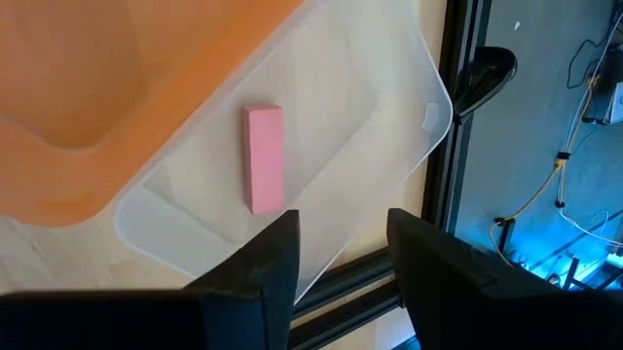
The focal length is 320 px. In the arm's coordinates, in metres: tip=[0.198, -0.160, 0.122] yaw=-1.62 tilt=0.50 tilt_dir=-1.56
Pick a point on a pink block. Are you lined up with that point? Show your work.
Pink block: pixel (264, 157)
Spot straight below the gripper: (235, 146)
Offset right in the picture ≈ 0.015 m
Offset up in the picture ≈ -0.007 m
Picture right, in the arm's axes = (cos(yaw), sin(yaw)) = (cos(-1.62), sin(-1.62)) = (-0.049, -0.999)
Picture up, in the arm's axes = (-sin(yaw), cos(yaw)) = (0.999, -0.049)
Move = offset right · picture right + offset up · picture up = 0.015 · (-0.049, -0.999) + (-0.007) · (0.999, -0.049) = (-0.008, -0.015) m
Target = tip + move = (0.198, -0.160) + (-0.008, -0.015) = (0.190, -0.175) m
Length of the move = √((-0.008)² + (-0.015)²) = 0.017 m
Lined up (within 0.02 m)? 0.017 < 0.02, so yes
